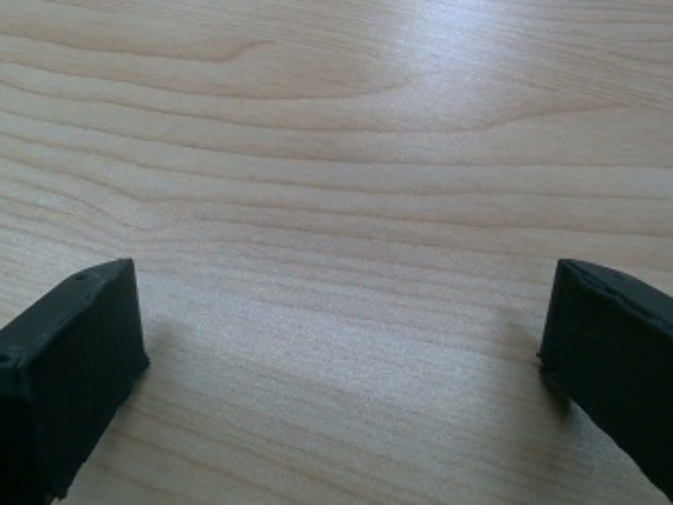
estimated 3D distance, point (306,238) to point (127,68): 8.1 cm.
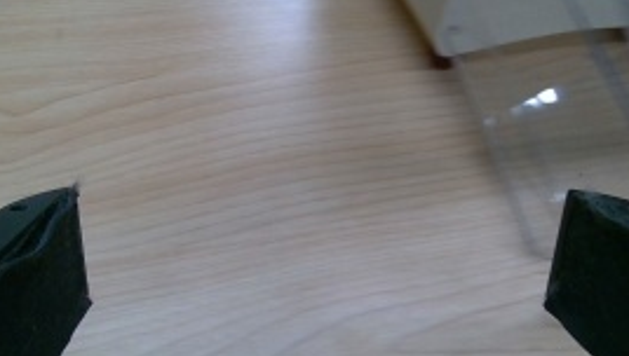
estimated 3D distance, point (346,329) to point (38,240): 10.5 cm.
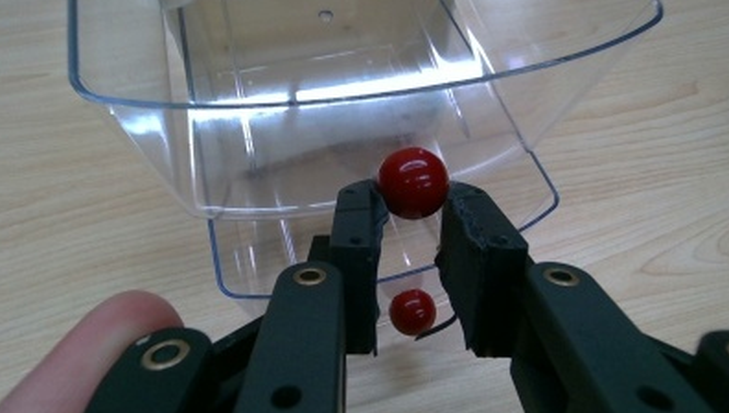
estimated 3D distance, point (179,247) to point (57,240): 6.5 cm.
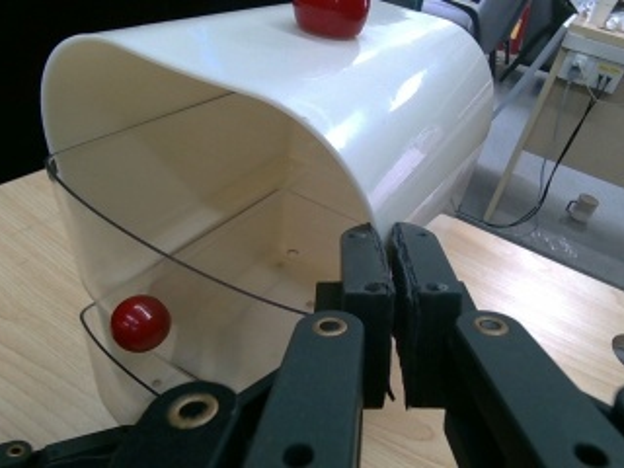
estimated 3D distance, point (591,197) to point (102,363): 208.2 cm.
